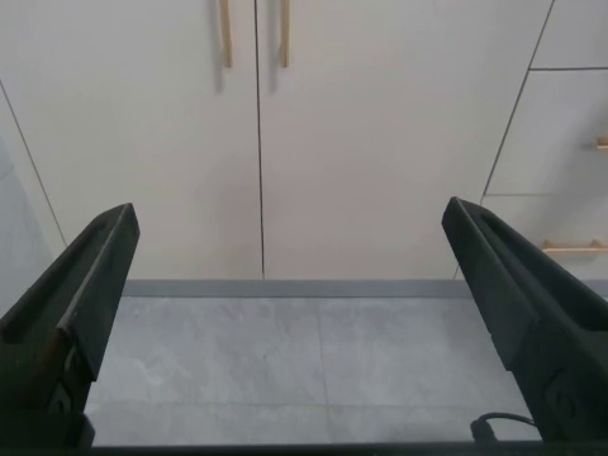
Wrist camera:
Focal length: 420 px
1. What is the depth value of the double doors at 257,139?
about 28.2 inches
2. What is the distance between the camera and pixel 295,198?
about 31.5 inches
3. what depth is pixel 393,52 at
about 25.4 inches
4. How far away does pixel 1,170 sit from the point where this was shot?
about 26.0 inches
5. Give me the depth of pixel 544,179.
about 32.2 inches
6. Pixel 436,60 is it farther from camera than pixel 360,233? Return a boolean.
false
